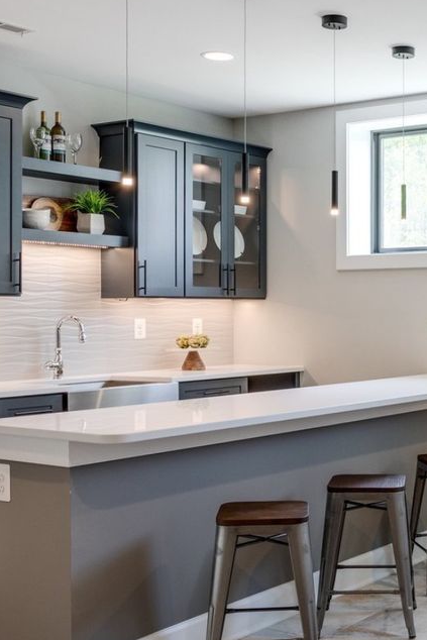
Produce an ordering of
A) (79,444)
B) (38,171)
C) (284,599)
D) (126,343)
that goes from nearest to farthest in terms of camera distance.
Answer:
(79,444) → (284,599) → (38,171) → (126,343)

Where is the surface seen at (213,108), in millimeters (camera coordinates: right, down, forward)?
(0, -1432, 6812)

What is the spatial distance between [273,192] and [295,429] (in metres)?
3.29

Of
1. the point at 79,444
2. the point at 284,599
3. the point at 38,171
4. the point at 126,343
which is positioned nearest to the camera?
the point at 79,444

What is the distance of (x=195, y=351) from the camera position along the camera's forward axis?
21.2 ft

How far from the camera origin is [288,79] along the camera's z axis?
19.4 feet

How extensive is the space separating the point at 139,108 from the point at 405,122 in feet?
5.61

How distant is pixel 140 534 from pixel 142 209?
114 inches

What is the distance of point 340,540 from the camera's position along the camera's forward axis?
405cm

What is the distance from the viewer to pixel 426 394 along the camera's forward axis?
189 inches

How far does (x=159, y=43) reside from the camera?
201 inches

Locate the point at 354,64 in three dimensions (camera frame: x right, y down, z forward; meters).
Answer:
(0.78, -1.41, 5.58)

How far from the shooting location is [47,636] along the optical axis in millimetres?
3230

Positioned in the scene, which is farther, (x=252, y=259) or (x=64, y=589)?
(x=252, y=259)

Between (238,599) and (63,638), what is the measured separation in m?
0.94

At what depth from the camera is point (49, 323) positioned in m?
5.82

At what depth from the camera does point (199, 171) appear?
644 cm

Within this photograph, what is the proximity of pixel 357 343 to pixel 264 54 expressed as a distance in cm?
218

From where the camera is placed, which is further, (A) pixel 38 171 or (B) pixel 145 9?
(A) pixel 38 171

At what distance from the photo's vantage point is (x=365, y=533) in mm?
4796

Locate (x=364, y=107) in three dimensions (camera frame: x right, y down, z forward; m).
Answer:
(0.98, -1.39, 6.61)

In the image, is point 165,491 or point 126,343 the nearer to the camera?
point 165,491

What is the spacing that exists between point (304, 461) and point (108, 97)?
291 centimetres
